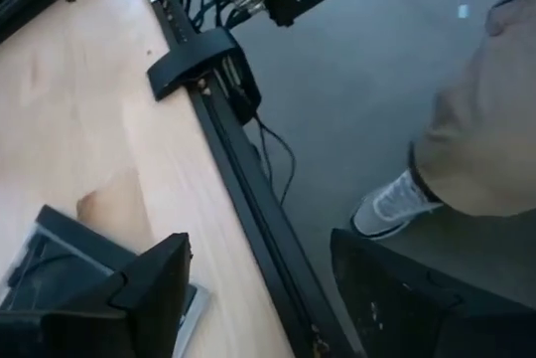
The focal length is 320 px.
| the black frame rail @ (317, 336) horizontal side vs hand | right |
